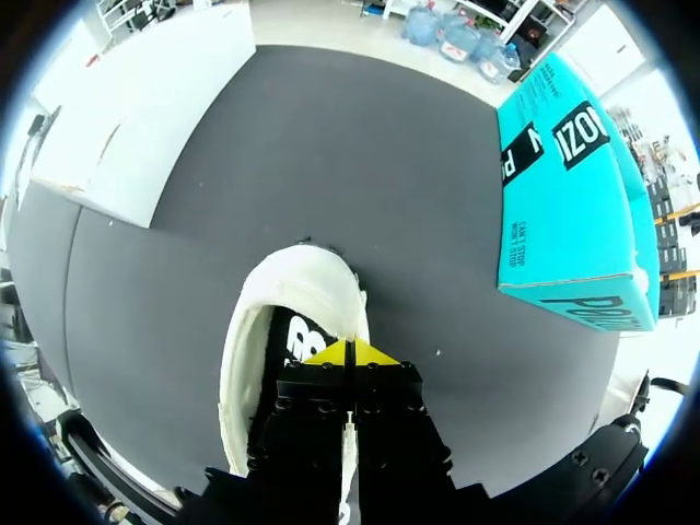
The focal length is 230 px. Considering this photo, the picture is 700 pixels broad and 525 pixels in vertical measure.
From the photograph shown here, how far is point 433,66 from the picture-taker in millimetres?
1242

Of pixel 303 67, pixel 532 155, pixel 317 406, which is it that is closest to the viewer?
pixel 317 406

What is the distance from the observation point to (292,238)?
0.190 m

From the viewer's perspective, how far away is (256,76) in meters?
0.211

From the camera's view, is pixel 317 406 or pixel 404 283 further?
pixel 404 283

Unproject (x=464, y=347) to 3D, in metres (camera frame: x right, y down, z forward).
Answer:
(0.110, 0.087, 0.196)

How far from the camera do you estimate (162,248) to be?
0.171m

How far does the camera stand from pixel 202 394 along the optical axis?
15.7 centimetres

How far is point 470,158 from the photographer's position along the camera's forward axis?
0.229m

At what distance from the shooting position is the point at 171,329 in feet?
0.531

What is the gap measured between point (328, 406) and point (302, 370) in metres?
0.018

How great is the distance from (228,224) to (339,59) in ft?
0.866

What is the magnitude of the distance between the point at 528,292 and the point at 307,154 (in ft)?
0.834

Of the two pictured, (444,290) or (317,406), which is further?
(444,290)

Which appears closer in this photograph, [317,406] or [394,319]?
[317,406]

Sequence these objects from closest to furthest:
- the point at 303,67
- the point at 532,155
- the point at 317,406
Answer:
1. the point at 317,406
2. the point at 532,155
3. the point at 303,67

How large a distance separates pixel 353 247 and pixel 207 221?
13.7cm

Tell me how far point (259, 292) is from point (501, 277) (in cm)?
22.0

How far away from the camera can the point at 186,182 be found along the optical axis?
18.2 centimetres

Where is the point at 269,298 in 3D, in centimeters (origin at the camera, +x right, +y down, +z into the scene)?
(-4.0, 1.9, 10.7)

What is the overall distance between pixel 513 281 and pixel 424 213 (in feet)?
0.362

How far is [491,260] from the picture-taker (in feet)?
0.699

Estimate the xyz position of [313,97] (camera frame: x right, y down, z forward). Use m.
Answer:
(-0.044, -0.181, 0.214)
